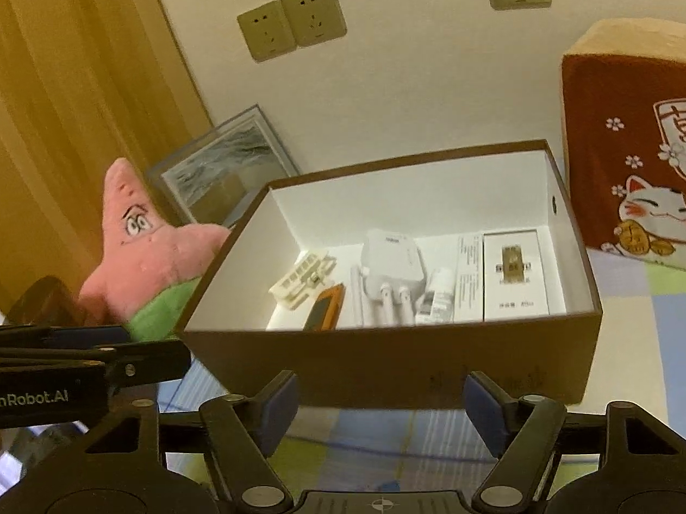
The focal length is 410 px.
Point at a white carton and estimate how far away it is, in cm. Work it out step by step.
Position in the image: (513, 276)
Opposite edges: (484, 278), (543, 273)
Apparent size = √((543 - 484)² + (278 - 273)²) = 59 px
True size ≈ 5.7 cm
Distance = focal length · true size / apparent size = 410 · 5.7 / 59 = 39.6 cm
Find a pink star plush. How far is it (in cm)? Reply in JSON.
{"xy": [149, 249], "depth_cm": 43.0}
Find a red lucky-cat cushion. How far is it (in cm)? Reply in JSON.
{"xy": [677, 167], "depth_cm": 29.2}
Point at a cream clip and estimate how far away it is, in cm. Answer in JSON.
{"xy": [304, 281], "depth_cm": 47.8}
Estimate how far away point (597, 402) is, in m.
0.294
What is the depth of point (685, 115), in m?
0.257
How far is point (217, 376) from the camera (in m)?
0.366
